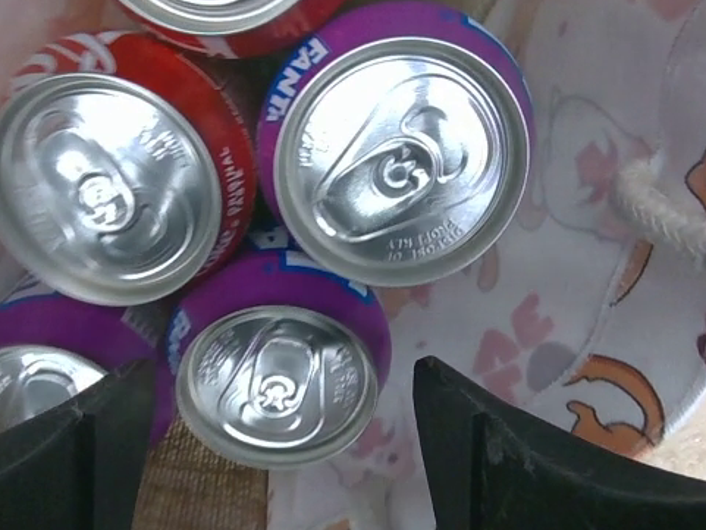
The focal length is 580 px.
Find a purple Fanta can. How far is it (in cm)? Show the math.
Pixel: (398, 118)
Edges: (395, 2), (395, 287)
Size in the image = 287 - 2 = 285 px
Actual size ≈ 6.1 cm
Distance from the camera = focal length × actual size / size in the image = 580 × 6.1 / 285 = 12.4 cm
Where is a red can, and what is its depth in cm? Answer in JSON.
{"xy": [238, 3], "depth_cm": 10.9}
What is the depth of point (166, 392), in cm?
16.9
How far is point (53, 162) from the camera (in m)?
0.125
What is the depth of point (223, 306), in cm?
14.6
